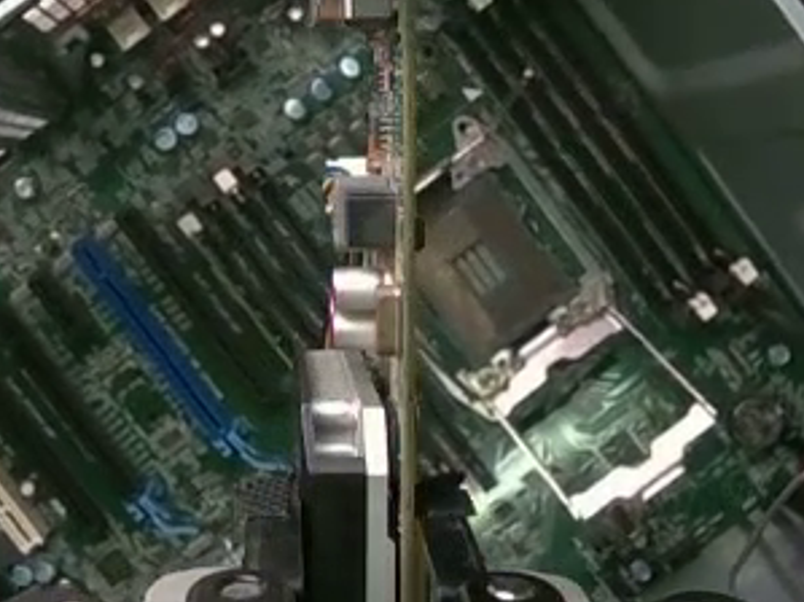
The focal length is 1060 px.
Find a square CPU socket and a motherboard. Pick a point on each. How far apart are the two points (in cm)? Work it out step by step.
Square CPU socket: at (493, 283), depth ≈ 40.6 cm
Motherboard: at (57, 380), depth ≈ 40.2 cm
Gap in the image plane ≈ 17.0 cm
Depth gap = 40.6 − 40.2 = 0.4 cm
Straight-line distance = √(gap in the image plane² + depth gap²) = √(17.0² + 0.4²) = 17.0 cm
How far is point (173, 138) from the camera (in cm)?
39.5
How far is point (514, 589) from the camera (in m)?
0.109
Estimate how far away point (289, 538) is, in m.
0.129
